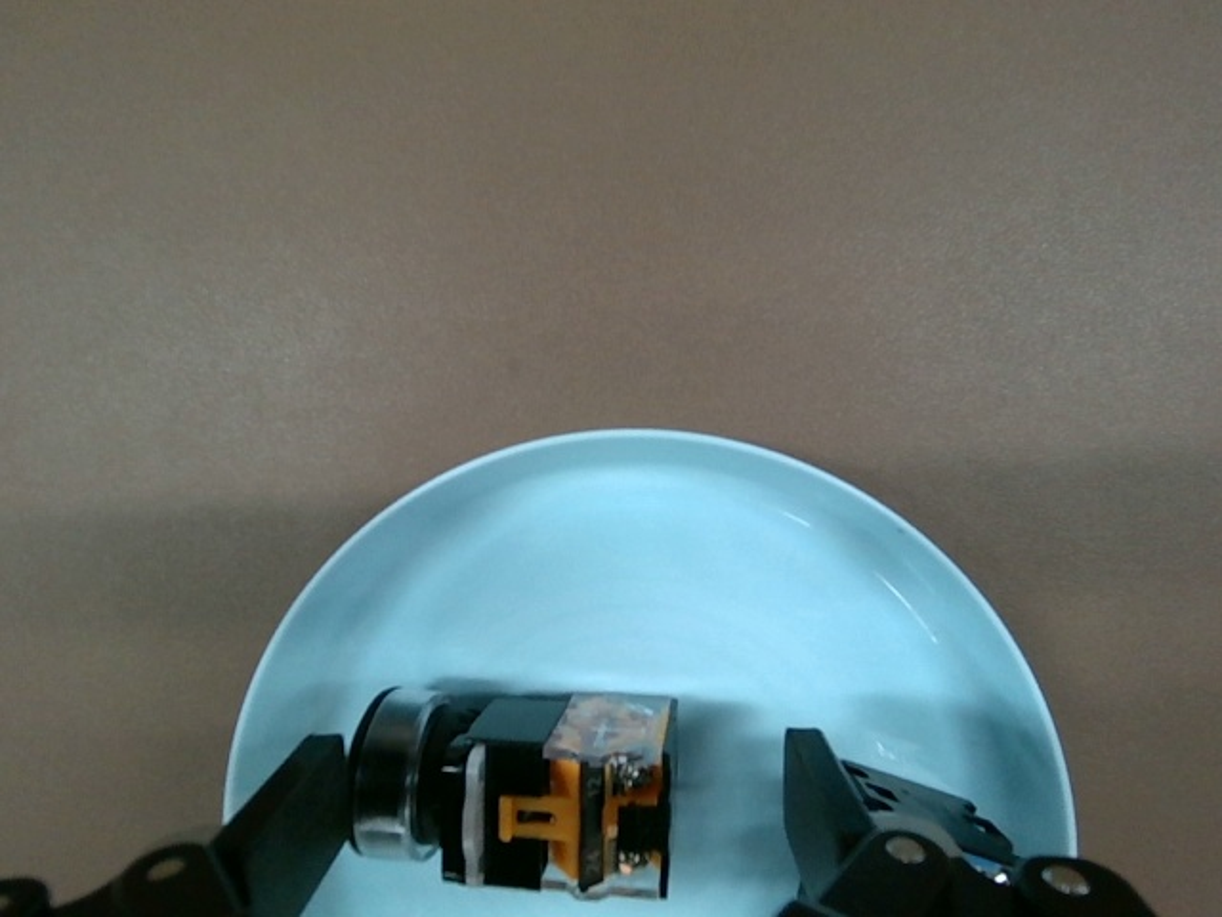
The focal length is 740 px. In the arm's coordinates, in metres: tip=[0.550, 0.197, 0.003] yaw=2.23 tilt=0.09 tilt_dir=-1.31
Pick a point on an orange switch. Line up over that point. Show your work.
Orange switch: at (554, 797)
Going straight down, the gripper lands at: (570, 746)
Offset right in the image: about 0.000 m
Offset up in the image: about 0.000 m
Image right, in the arm's axes = (cos(yaw), sin(yaw)) = (cos(2.23), sin(2.23)) = (-0.612, 0.790)
Image up, in the arm's axes = (-sin(yaw), cos(yaw)) = (-0.790, -0.612)
Move = offset right * image right + offset up * image up = 0.000 * (-0.612, 0.790) + 0.000 * (-0.790, -0.612) = (0.000, 0.000) m
New position = tip + move = (0.550, 0.197) + (0.000, 0.000) = (0.550, 0.197) m
Length of the move = sqrt(0.000^2 + 0.000^2) = 0.000 m
Already lined up (within 0.02 m)? 0.000 < 0.02, so yes
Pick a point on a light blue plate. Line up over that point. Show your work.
Light blue plate: at (650, 554)
Going straight down, the gripper lands at: (570, 746)
Offset right in the image: about 0.018 m
Offset up in the image: about 0.041 m
Image right, in the arm's axes = (cos(yaw), sin(yaw)) = (cos(2.23), sin(2.23)) = (-0.612, 0.790)
Image up, in the arm's axes = (-sin(yaw), cos(yaw)) = (-0.790, -0.612)
Move = offset right * image right + offset up * image up = 0.018 * (-0.612, 0.790) + 0.041 * (-0.790, -0.612) = (-0.043, -0.011) m
New position = tip + move = (0.550, 0.197) + (-0.043, -0.011) = (0.507, 0.186) m
Length of the move = sqrt((-0.043)^2 + (-0.011)^2) = 0.044 m
Already lined up (within 0.02 m)? 0.044 >= 0.02, so no
